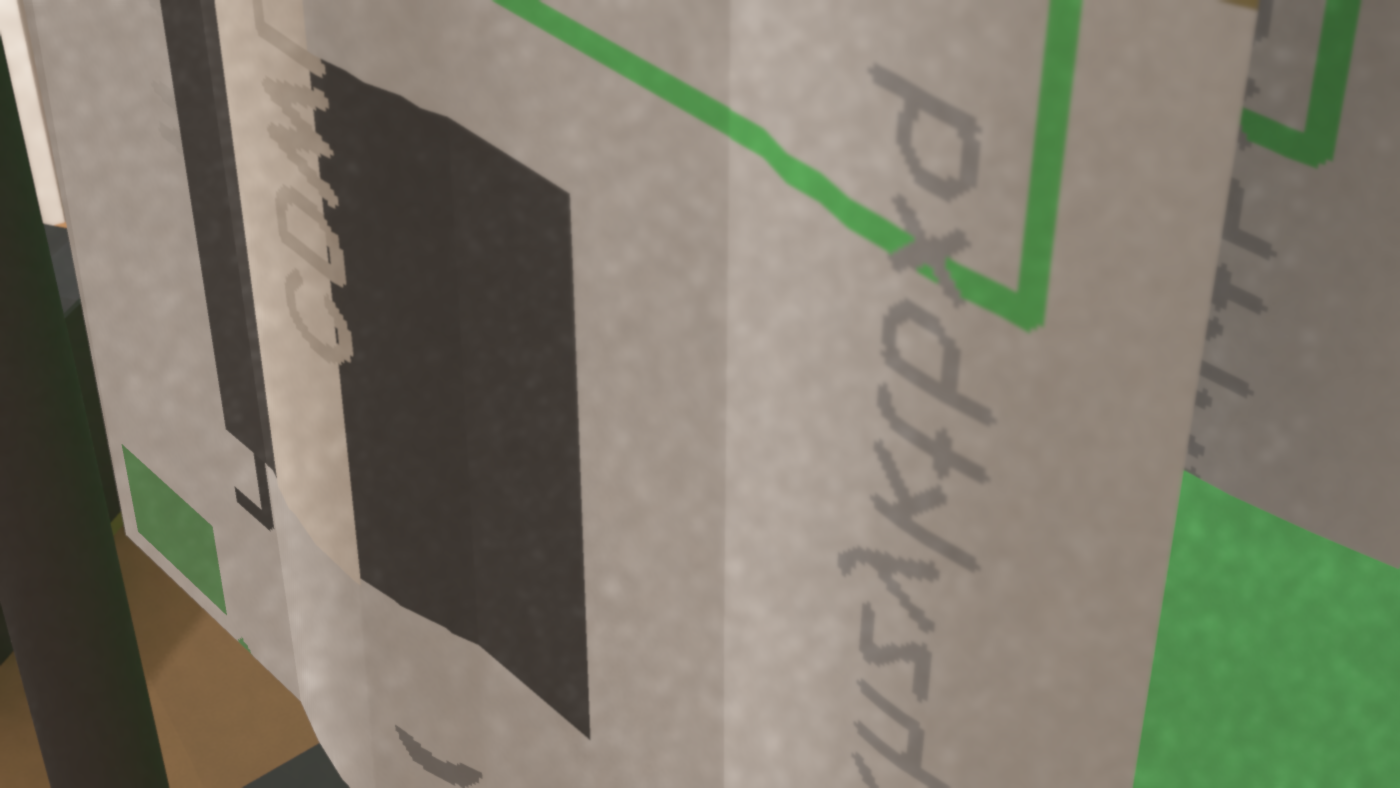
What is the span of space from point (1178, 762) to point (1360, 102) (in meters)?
0.297

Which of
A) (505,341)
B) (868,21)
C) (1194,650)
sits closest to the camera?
(868,21)

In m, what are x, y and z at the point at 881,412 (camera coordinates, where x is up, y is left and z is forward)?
(-0.001, -0.014, 0.178)

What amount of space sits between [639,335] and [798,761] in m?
0.042

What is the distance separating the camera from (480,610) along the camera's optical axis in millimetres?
256

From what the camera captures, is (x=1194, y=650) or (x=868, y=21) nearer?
(x=868, y=21)

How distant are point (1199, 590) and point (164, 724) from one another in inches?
10.73

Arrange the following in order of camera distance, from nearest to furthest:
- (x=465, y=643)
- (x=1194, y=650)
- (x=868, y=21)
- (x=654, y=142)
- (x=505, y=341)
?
(x=868, y=21) < (x=654, y=142) < (x=505, y=341) < (x=465, y=643) < (x=1194, y=650)

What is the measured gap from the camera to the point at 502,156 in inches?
8.38

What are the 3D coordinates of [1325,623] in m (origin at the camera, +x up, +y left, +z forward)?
(-0.040, -0.110, 0.399)

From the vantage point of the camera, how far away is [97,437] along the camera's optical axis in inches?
23.86

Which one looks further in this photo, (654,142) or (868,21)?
(654,142)

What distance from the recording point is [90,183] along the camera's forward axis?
295mm

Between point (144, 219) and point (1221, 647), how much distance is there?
230 mm

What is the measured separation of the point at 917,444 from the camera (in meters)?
0.176

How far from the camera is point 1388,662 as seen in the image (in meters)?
0.390

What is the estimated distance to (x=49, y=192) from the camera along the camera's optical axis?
6.739 feet

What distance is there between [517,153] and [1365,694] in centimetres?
24.2

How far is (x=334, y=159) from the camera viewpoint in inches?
9.20

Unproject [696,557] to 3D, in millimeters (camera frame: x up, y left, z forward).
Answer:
(-16, 0, 215)

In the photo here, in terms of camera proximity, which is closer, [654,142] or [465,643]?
[654,142]

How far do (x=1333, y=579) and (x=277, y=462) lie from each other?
199 mm

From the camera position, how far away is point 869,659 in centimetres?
19.3
